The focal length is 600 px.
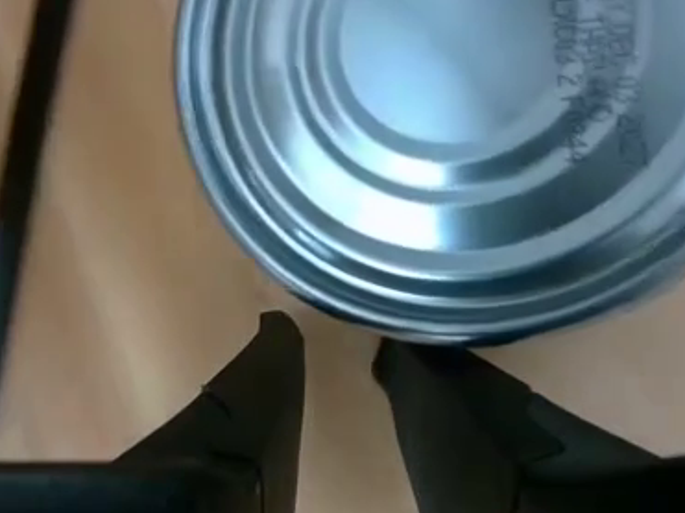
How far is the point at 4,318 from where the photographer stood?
0.122 metres

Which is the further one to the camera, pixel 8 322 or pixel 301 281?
pixel 8 322

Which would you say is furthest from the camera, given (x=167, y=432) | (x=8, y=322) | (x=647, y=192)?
(x=8, y=322)

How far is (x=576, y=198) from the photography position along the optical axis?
9.7 cm

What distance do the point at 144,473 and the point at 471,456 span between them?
46 mm

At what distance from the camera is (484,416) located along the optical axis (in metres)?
0.070

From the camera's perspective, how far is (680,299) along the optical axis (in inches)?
4.05

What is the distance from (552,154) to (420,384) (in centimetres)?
4.3

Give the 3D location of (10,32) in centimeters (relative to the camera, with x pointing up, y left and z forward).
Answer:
(5.2, 7.7, 13.0)

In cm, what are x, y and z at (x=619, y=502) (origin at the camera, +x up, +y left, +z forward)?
(-1.8, -2.0, 4.5)

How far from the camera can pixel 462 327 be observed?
97 millimetres

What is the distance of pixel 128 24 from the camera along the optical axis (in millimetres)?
123

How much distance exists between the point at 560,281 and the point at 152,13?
0.096 meters

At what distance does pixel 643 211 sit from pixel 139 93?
0.317ft

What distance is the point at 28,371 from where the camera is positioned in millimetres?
121

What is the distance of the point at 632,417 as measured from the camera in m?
0.102

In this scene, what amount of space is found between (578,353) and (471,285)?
0.95 inches

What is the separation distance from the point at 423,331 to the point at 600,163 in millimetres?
38

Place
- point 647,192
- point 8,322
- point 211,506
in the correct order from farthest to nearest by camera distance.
point 8,322 > point 647,192 > point 211,506

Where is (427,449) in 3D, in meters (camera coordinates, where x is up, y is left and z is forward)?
(-0.027, -0.012, 0.085)

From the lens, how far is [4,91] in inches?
5.11

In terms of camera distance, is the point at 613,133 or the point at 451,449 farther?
the point at 613,133

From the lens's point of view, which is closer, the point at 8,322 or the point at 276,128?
the point at 276,128
